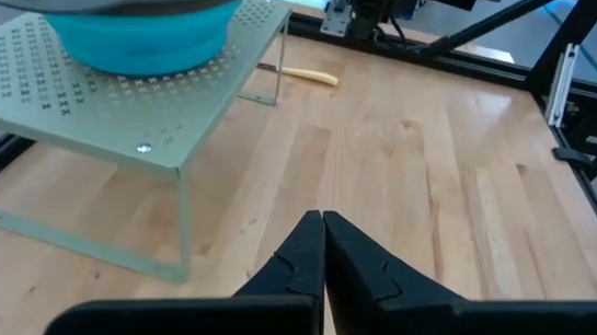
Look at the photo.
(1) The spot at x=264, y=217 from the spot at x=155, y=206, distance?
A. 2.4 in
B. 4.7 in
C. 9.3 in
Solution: B. 4.7 in
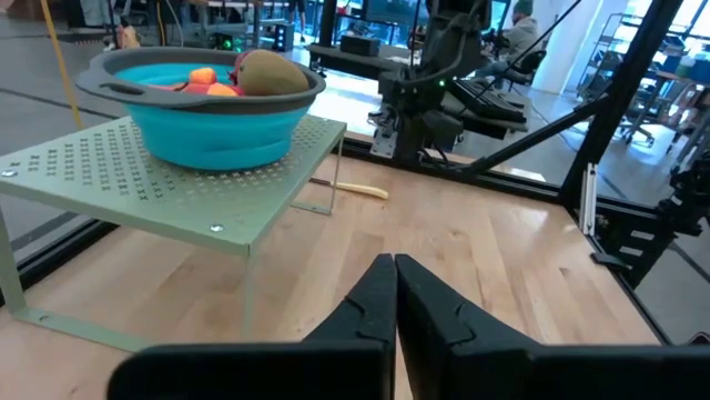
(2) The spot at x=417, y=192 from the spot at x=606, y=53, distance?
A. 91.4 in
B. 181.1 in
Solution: B. 181.1 in
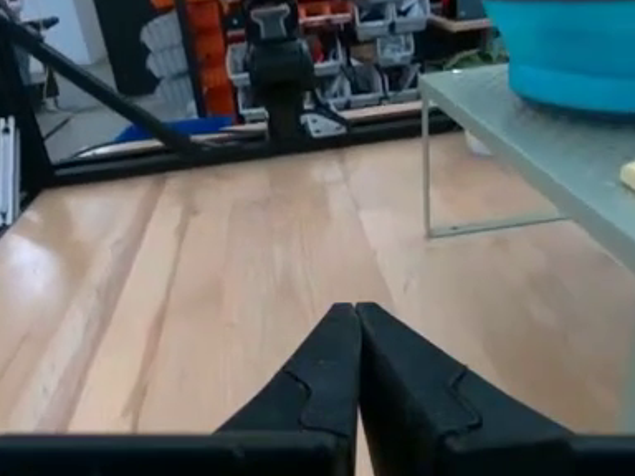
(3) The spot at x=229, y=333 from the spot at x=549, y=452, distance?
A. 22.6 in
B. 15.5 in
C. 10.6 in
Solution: B. 15.5 in
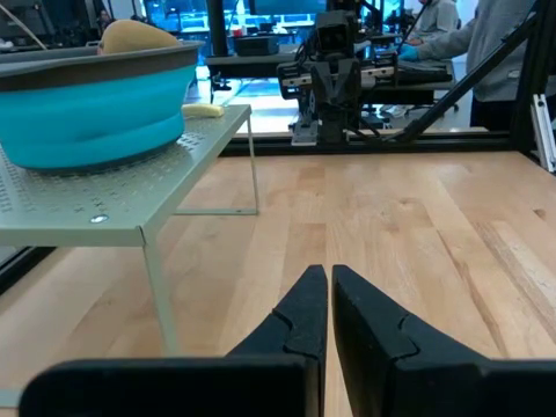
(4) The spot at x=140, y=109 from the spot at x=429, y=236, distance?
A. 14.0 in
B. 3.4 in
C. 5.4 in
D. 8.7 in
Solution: A. 14.0 in
